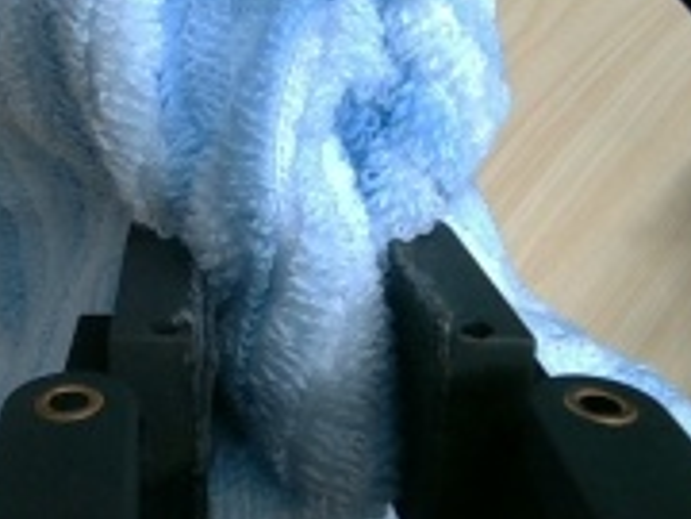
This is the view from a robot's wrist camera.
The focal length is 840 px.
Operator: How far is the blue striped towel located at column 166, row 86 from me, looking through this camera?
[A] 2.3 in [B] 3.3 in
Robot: [B] 3.3 in
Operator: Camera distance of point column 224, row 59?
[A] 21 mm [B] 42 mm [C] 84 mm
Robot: [C] 84 mm
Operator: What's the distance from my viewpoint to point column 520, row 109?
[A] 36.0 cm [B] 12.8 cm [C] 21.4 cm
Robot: [A] 36.0 cm
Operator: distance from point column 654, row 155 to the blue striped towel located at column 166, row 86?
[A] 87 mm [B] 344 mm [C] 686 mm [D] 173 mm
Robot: [B] 344 mm
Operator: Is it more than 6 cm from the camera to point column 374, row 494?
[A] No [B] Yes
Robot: [B] Yes
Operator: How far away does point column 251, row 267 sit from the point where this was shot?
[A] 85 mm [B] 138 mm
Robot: [A] 85 mm
